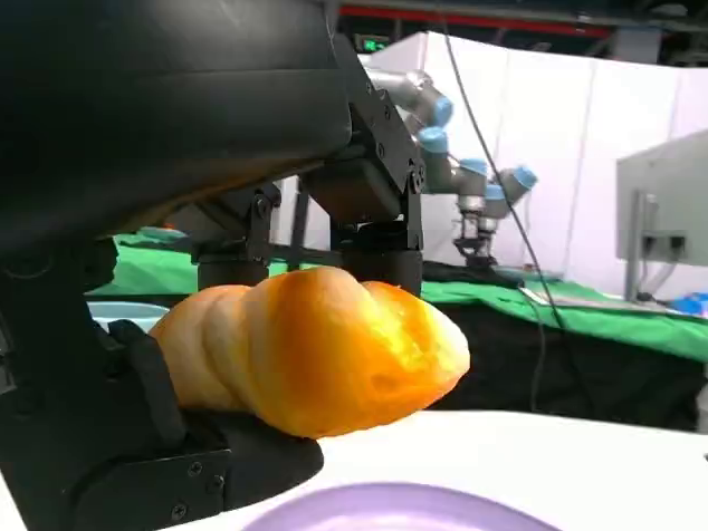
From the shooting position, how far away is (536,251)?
1.962 metres

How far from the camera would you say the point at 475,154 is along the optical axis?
1862 millimetres

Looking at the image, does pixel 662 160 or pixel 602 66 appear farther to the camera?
pixel 602 66

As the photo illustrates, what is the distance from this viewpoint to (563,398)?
29.32 inches

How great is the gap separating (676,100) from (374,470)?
7.646 feet

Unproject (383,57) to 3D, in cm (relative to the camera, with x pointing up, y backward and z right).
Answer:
(99.0, -207.5, 14.0)

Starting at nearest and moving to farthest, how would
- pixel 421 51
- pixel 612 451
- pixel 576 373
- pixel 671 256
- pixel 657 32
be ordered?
pixel 612 451, pixel 576 373, pixel 671 256, pixel 421 51, pixel 657 32

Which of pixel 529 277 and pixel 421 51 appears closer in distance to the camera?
pixel 529 277

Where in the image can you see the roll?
(314, 349)

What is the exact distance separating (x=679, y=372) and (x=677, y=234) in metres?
0.637

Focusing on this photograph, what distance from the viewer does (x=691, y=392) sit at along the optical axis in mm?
722

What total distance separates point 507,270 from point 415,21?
123.57 inches

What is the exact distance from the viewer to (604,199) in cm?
195.8

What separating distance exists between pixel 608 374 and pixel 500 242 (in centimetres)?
119.7

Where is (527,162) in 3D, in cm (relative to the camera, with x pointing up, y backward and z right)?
(46.3, -195.0, 77.5)

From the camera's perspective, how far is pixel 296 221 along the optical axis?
756 mm

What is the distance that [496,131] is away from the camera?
6.339 feet

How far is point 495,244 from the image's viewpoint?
6.168ft
